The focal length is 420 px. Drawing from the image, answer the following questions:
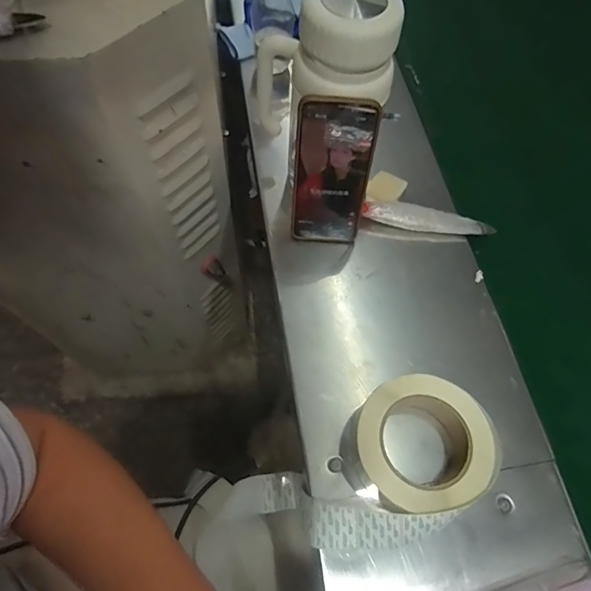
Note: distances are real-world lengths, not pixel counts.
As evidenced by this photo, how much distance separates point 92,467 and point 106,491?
0.065ft

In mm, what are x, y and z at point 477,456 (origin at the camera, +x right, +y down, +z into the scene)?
(157, 140, 353)

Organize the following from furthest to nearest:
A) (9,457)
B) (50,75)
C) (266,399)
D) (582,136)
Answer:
(266,399), (582,136), (50,75), (9,457)

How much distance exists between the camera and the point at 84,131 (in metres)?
0.429

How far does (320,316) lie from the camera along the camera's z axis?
0.453 metres

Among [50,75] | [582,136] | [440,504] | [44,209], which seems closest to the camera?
[440,504]

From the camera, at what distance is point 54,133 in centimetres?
42.7

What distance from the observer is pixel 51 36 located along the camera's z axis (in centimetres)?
37.4

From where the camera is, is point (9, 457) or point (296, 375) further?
point (296, 375)

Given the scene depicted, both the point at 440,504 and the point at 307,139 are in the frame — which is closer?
the point at 440,504

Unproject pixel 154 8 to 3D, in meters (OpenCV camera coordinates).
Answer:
(-0.127, -0.259, 0.395)

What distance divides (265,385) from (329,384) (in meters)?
0.643

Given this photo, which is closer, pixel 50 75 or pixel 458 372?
pixel 50 75

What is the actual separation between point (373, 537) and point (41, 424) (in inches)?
10.86

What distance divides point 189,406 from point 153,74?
32.14 inches

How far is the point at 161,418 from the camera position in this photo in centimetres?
104.9

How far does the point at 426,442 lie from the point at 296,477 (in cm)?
15.1

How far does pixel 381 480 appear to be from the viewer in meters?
0.344

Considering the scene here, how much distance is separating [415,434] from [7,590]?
36.6 cm

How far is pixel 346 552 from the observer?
1.206ft

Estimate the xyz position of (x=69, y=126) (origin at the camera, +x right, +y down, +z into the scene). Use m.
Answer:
(-0.221, -0.164, 0.422)

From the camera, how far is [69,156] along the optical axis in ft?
1.474

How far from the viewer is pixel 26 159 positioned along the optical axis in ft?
1.478
